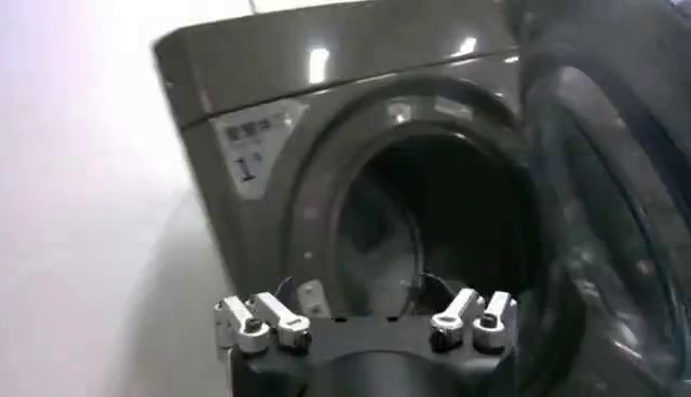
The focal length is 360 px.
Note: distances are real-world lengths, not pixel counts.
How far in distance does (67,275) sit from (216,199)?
33.45 inches

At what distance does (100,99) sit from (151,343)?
0.770 m

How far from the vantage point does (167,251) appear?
1.098 m

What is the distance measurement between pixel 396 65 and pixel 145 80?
0.948 m

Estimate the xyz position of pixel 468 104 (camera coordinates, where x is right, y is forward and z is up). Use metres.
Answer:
(0.226, 0.642, 0.171)

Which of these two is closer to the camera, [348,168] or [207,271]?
[348,168]

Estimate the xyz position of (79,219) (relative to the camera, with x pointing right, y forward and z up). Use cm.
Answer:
(-77.9, 104.3, -6.1)

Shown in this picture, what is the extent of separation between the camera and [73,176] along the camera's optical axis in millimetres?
1058

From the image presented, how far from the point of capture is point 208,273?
3.670 ft

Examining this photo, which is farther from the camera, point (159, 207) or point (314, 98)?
point (159, 207)

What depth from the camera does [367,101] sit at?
0.568 m

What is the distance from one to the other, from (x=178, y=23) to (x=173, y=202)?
0.632 meters

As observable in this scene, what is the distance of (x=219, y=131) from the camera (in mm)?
479

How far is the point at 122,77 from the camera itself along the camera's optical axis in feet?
3.760

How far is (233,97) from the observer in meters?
0.488

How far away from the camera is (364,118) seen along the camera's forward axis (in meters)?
0.567

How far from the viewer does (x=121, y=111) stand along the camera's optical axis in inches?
44.36

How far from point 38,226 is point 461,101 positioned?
117.6 cm

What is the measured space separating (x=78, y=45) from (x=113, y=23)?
134 millimetres

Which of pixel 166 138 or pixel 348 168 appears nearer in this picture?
pixel 348 168

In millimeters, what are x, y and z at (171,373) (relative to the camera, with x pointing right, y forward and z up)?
(-507, 1042, -516)
